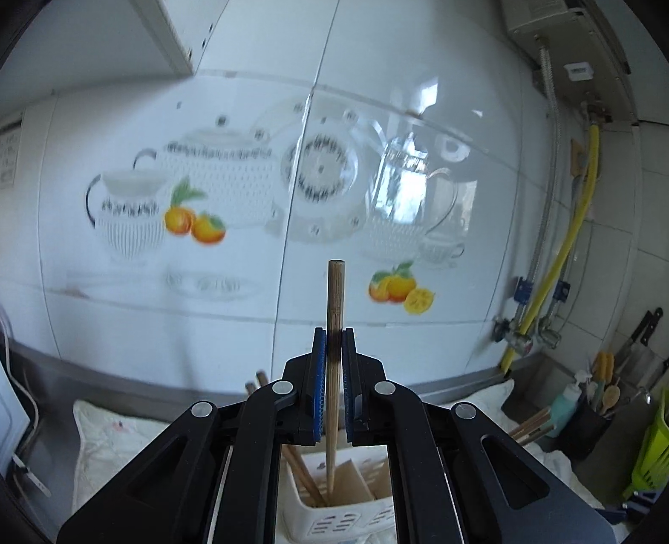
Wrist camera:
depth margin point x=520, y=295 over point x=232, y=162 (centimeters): 13.9
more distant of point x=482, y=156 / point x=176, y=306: point x=482, y=156
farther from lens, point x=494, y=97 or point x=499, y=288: point x=499, y=288
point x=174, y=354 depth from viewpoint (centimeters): 25.3
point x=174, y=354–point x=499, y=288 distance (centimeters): 47.5
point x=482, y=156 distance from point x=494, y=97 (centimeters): 11.0
